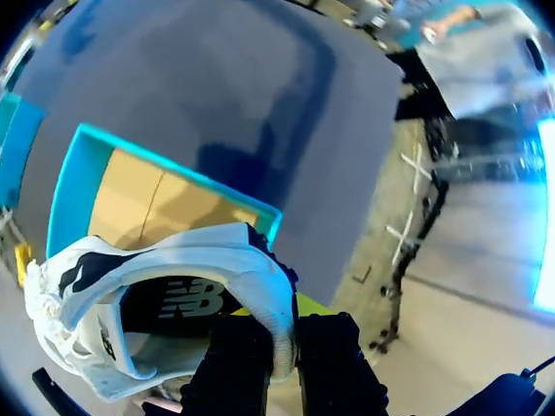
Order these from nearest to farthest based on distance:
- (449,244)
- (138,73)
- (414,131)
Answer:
(138,73) → (449,244) → (414,131)

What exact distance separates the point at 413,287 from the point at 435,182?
3.358ft

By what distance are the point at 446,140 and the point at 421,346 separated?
1796 mm

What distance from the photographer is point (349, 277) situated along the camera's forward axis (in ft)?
4.293

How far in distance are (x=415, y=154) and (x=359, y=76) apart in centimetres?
139.5

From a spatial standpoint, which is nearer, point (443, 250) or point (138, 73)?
point (138, 73)

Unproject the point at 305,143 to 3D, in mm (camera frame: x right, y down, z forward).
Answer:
(60, -139, 428)

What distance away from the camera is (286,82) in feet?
1.366

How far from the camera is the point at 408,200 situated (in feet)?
4.729

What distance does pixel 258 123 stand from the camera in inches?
15.91

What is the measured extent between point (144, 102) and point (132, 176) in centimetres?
17.0

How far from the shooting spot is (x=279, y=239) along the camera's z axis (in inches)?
16.42

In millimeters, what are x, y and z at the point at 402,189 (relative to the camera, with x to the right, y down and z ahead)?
(989, -155, 1423)

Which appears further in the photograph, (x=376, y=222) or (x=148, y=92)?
(x=376, y=222)

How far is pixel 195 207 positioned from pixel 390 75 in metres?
0.688

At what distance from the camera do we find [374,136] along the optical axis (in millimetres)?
472

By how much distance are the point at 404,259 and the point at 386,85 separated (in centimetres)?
141.0

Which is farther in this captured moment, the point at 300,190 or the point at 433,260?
the point at 433,260

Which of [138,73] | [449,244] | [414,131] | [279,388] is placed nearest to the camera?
[138,73]

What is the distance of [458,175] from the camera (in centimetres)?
125.1

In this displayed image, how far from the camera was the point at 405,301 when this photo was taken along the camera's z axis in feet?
4.158

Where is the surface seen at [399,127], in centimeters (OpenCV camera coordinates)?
(101.5, -69.3, 142.1)

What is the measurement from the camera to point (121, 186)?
1.102 feet
